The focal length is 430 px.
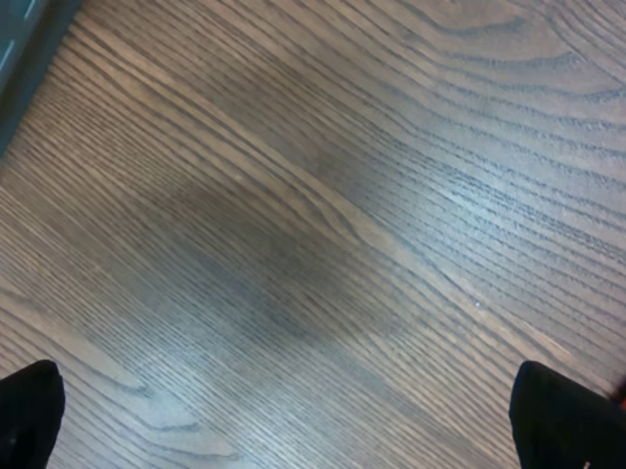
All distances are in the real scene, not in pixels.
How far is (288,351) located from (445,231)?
4.34 inches

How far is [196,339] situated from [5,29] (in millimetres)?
180

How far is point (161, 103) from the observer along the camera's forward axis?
0.230m

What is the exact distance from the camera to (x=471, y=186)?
0.753 feet

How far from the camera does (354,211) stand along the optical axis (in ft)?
0.766

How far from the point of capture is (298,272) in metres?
0.239

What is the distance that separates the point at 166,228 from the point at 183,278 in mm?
30

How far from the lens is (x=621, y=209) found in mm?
228

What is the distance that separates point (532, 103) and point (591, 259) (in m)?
0.088

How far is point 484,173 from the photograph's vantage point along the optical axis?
228mm

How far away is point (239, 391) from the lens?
0.818 feet

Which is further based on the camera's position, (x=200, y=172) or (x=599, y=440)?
(x=200, y=172)

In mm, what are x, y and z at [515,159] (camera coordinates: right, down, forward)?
(105, -39, 227)

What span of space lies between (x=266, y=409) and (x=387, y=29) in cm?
22.2

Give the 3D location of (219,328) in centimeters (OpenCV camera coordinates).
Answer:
(-5.5, 5.5, 24.5)

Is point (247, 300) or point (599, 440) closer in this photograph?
point (599, 440)

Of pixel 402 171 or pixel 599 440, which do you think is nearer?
pixel 599 440

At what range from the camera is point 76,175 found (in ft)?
0.775

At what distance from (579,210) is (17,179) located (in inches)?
12.38

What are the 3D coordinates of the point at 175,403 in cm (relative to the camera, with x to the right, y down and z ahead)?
(-8.4, 10.3, 25.2)

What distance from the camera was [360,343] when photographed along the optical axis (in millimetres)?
243
